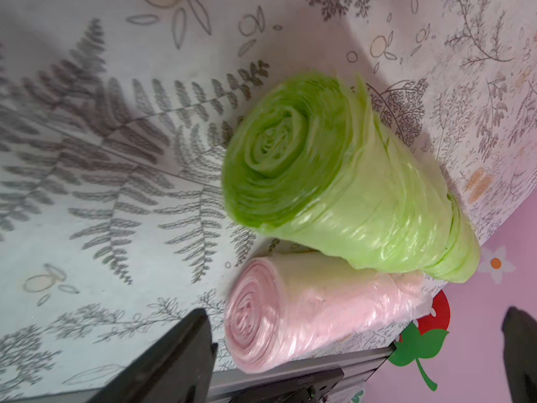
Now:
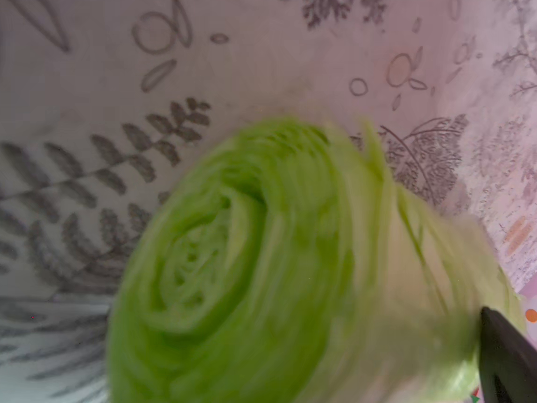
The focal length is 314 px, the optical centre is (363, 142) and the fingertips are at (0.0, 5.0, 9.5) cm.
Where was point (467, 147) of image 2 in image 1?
[429, 104]
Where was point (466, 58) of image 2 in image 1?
[424, 38]
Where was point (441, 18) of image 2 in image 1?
[405, 13]
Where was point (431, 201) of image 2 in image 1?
[402, 142]
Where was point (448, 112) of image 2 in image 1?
[413, 76]
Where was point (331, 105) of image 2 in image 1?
[335, 68]
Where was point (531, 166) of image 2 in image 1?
[484, 124]
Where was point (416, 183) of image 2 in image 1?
[391, 128]
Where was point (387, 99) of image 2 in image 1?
[370, 65]
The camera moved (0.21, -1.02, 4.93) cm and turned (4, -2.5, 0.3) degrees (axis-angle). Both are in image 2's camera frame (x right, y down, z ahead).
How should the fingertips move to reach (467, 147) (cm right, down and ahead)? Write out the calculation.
Same point in image 1: (429, 104)
Lens distortion: small
Corrected for the turn = (429, 104) rotated by (-4, 2.5, -0.3) degrees = (443, 125)
Disparity in x = 443 - 467 = -24 px
Pixels from centre = 443 - 363 = 80 px
Depth = (focal length · move right - pixels from centre · move ahead) / disparity = (314 · 0.21 - 80 · 4.93) / (-24) = (65.94 - 394.4) / (-24) = -328.46 / (-24) = 13.7 cm
Right of the camera = (x - centre x) · depth / focal length = (467 - 363) · 13.7 / 314 = 4.5 cm
Down from the camera = (y - centre y) · depth / focal length = (147 - 142) · 13.7 / 314 = 0.2 cm
From the fingertips = (right, down, depth) - fingertips = (4.5, 0.2, 13.7) - (0.0, 5.0, 9.5) = (4.5, -4.8, 4.2) cm
Would the fingertips close on that exact spot? no
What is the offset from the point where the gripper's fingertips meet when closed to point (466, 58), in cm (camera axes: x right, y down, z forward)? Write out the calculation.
Same point in image 1: (424, 38)
Lens distortion: small
Corrected for the turn = (424, 38) rotated by (-4, 2.5, -0.3) degrees = (436, 61)
Disparity in x = 436 - 466 = -30 px
Pixels from centre = 436 - 363 = 73 px
Depth = (focal length · move right - pixels from centre · move ahead) / disparity = (314 · 0.21 - 73 · 4.93) / (-30) = (65.94 - 359.89) / (-30) = -293.95 / (-30) = 9.8 cm
Right of the camera = (x - centre x) · depth / focal length = (466 - 363) · 9.8 / 314 = 3.2 cm
Down from the camera = (y - centre y) · depth / focal length = (58 - 142) · 9.8 / 314 = -2.6 cm
From the fingertips = (right, down, depth) - fingertips = (3.2, -2.6, 9.8) - (0.0, 5.0, 9.5) = (3.2, -7.6, 0.3) cm
Would the fingertips close on that exact spot? no
